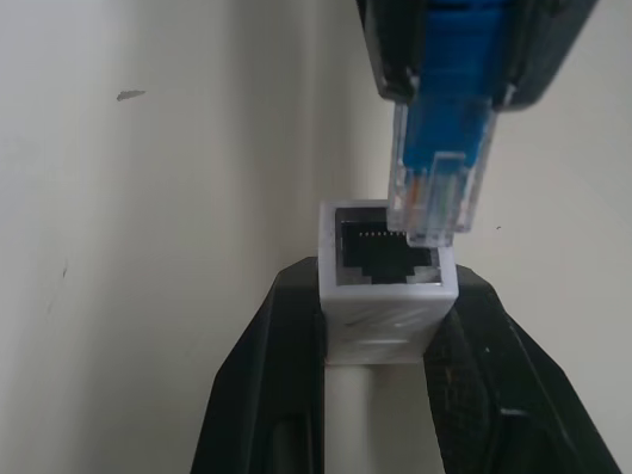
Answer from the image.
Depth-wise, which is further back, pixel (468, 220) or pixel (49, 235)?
pixel (49, 235)
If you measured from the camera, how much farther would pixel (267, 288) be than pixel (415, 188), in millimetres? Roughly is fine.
42
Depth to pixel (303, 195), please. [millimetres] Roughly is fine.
113
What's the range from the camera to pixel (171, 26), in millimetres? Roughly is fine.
129
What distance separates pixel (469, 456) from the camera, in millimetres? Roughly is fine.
65
